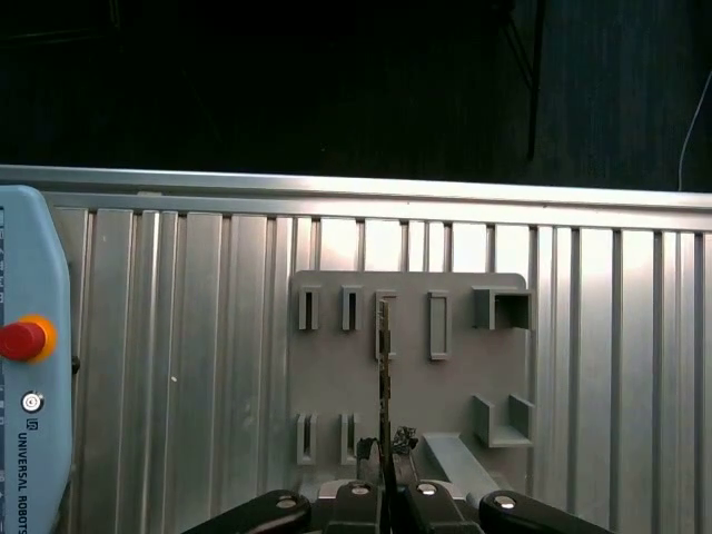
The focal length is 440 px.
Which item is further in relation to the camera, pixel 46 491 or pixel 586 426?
pixel 586 426

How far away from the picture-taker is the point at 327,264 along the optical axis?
0.39m

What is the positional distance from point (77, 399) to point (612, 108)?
141.7cm

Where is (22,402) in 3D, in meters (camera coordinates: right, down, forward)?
(-0.260, 0.102, 0.342)

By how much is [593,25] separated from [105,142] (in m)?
1.40

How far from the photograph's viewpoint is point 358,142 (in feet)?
3.87

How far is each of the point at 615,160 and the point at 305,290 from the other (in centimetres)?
120.0

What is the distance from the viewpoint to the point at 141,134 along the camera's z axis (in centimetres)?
116.1

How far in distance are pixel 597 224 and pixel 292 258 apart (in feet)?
0.93

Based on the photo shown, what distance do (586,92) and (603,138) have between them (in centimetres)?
13.8

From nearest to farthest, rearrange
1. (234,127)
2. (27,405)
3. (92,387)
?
(27,405) → (92,387) → (234,127)

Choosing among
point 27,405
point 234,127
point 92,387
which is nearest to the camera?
point 27,405

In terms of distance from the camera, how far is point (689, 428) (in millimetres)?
399

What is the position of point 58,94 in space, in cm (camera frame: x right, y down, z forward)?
(-78.5, -47.5, 115.7)

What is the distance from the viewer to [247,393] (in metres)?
0.39

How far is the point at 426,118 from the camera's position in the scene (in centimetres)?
119.3

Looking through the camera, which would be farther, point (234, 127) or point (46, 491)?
point (234, 127)

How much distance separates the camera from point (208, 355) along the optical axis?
386 mm

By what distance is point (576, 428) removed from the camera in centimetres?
39.4

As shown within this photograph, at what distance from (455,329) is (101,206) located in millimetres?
331

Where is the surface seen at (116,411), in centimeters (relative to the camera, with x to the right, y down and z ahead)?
(-20.8, 12.1, 38.2)

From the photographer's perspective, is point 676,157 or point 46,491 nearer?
point 46,491

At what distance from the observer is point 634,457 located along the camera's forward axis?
395mm
